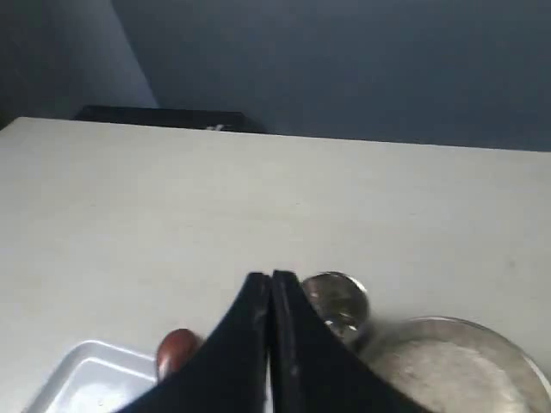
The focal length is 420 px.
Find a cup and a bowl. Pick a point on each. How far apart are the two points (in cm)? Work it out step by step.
Cup: pixel (337, 301), depth ≈ 37.4 cm
Bowl: pixel (448, 366), depth ≈ 32.6 cm
Gap across the image ≈ 8.4 cm
Depth gap = 37.4 - 32.6 = 4.8 cm
Total distance = sqrt(gap across the image^2 + depth gap^2) = sqrt(8.4^2 + 4.8^2) = 9.7 cm
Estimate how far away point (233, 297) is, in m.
0.473
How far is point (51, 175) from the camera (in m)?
0.768
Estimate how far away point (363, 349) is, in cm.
33.0
